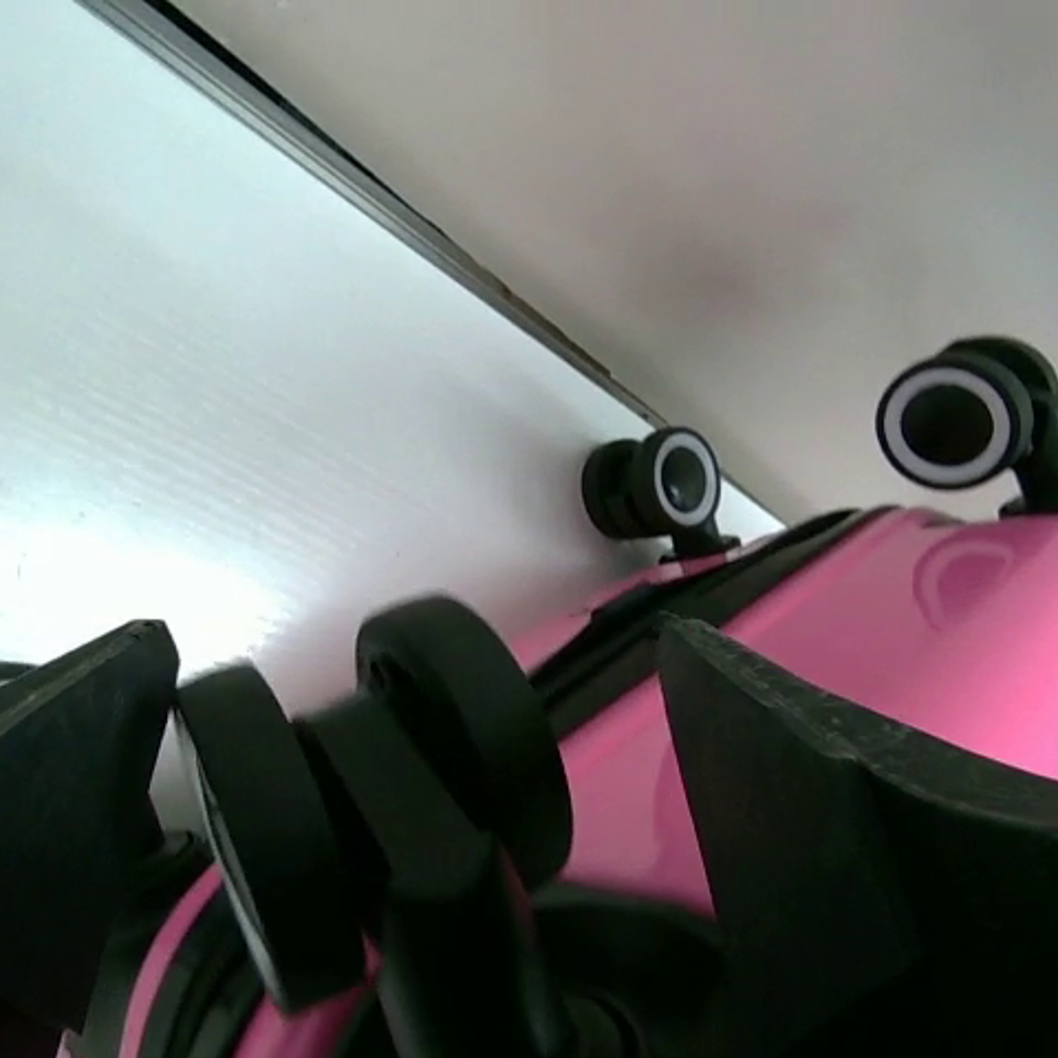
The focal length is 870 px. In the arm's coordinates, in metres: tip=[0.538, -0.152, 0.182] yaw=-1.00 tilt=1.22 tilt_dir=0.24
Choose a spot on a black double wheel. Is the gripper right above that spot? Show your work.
Black double wheel: pixel (395, 761)
Where the gripper would land: (413, 635)
Gap right in the image ≈ -0.014 m
Gap up in the image ≈ -0.020 m
Image right, in the arm's axes = (cos(yaw), sin(yaw)) = (cos(-1.00), sin(-1.00)) = (0.540, -0.841)
Image up, in the arm's axes = (-sin(yaw), cos(yaw)) = (0.841, 0.540)
Move = gap right × image right + gap up × image up = -0.014 × (0.540, -0.841) + (-0.020) × (0.841, 0.540) = (-0.024, 0.001) m
Goal = tip + move = (0.538, -0.152) + (-0.024, 0.001) = (0.514, -0.151) m
Length of the move = √((-0.024)² + 0.001²) = 0.024 m
Lined up (within 0.02 m)? 0.024 ≥ 0.02, so no
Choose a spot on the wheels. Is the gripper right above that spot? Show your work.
Wheels: pixel (662, 481)
Where the gripper would land: (413, 635)
Gap right in the image ≈ 0.243 m
Gap up in the image ≈ 0.096 m
Image right, in the arm's axes = (cos(yaw), sin(yaw)) = (cos(-1.00), sin(-1.00)) = (0.540, -0.841)
Image up, in the arm's axes = (-sin(yaw), cos(yaw)) = (0.841, 0.540)
Move = gap right × image right + gap up × image up = 0.243 × (0.540, -0.841) + 0.096 × (0.841, 0.540) = (0.212, -0.153) m
Goal = tip + move = (0.538, -0.152) + (0.212, -0.153) = (0.750, -0.305) m
Length of the move = √(0.212² + (-0.153)²) = 0.261 m
Lined up (within 0.02 m)? 0.261 ≥ 0.02, so no
